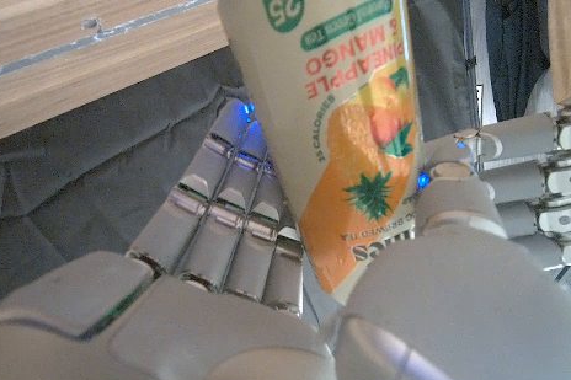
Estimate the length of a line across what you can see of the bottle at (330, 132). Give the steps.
Real size: about 5.2 cm
Edge pixels: (272, 154), (416, 101)
Size in pixels = sqrt((416 - 272)^2 + (154 - 101)^2) = 153 px
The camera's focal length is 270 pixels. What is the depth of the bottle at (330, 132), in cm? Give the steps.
Distance = focal length * real size / size in pixels = 270 * 5.2 / 153 = 9.2 cm
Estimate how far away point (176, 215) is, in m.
0.095
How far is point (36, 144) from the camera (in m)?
0.432
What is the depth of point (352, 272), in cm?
11.4
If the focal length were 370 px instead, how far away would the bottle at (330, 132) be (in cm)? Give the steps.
Distance = focal length * real size / size in pixels = 370 * 5.2 / 153 = 12.6 cm
